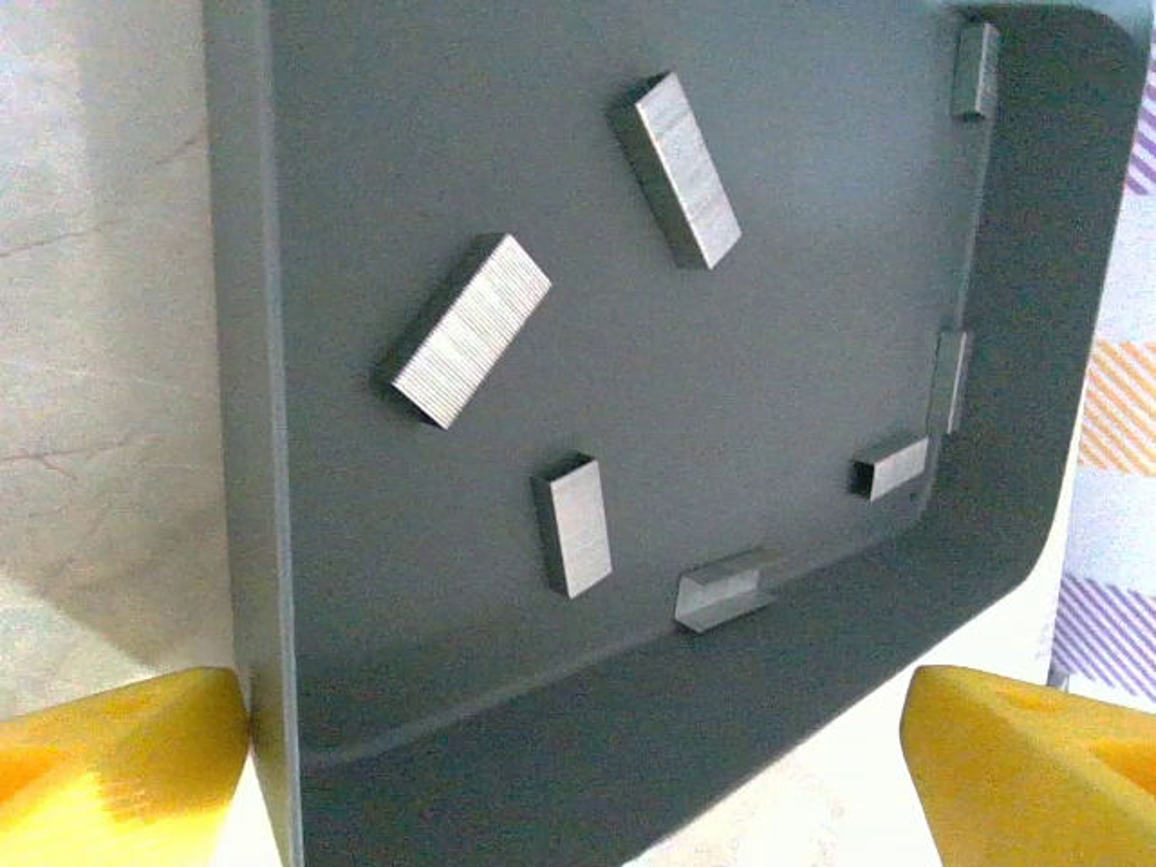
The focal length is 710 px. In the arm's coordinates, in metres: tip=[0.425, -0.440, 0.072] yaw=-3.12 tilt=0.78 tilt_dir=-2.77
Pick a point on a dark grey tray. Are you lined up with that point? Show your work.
Dark grey tray: pixel (777, 687)
Spot straight below the gripper: (400, 598)
Offset right in the picture ≈ 0.075 m
Offset up in the picture ≈ -0.037 m
Picture right, in the arm's axes = (cos(yaw), sin(yaw)) = (cos(-3.12), sin(-3.12)) = (-1.000, -0.022)
Picture up, in the arm's axes = (-sin(yaw), cos(yaw)) = (0.022, -1.000)
Move = offset right × picture right + offset up × picture up = 0.075 × (-1.000, -0.022) + (-0.037) × (0.022, -1.000) = (-0.076, 0.035) m
New position = tip + move = (0.425, -0.440) + (-0.076, 0.035) = (0.349, -0.405) m
Distance to move = √((-0.076)² + 0.035²) = 0.084 m
Lined up (within 0.02 m)? 0.084 ≥ 0.02, so no
